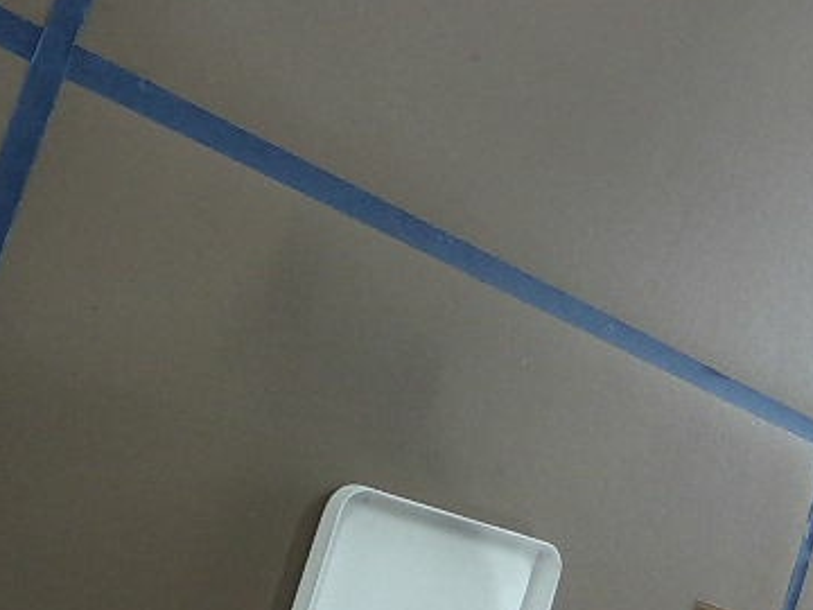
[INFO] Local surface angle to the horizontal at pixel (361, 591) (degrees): 2
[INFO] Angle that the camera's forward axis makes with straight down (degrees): 37
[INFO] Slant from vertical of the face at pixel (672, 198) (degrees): 90
